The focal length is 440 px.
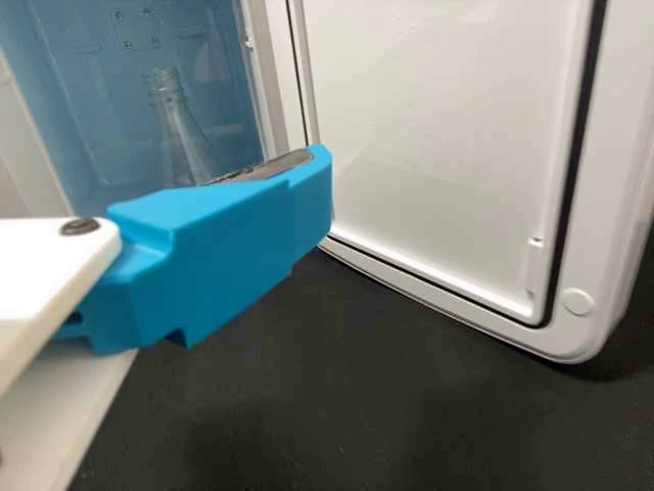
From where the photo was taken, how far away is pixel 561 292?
0.833 ft

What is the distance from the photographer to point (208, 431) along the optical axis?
0.921ft

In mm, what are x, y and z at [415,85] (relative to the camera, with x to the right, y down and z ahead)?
(57, -99, 276)

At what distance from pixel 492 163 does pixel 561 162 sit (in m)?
0.039

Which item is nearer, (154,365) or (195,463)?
(195,463)

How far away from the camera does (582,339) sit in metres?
0.254

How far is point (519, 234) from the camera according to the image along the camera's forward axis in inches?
10.29

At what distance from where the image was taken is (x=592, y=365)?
0.287 meters

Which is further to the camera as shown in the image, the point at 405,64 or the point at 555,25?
the point at 405,64

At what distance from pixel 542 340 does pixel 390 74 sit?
19.2cm

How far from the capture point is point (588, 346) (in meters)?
0.255

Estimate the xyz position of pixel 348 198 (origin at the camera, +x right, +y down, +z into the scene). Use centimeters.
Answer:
(2.2, -4.0, 37.1)

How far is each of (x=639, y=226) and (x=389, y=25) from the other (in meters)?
0.177

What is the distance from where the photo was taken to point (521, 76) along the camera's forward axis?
22.5cm

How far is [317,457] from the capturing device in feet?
0.846

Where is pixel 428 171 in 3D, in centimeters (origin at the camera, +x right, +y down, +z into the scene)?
(7.0, -4.9, 29.4)

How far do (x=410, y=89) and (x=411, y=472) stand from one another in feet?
0.735

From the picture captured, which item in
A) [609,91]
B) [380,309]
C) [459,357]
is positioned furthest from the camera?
[380,309]

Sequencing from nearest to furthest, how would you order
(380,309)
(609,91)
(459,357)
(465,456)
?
1. (609,91)
2. (465,456)
3. (459,357)
4. (380,309)

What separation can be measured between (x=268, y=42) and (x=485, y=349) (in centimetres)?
28.7

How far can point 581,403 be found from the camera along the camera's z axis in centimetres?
26.6

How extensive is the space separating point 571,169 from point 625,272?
6.2cm

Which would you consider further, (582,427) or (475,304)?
(475,304)
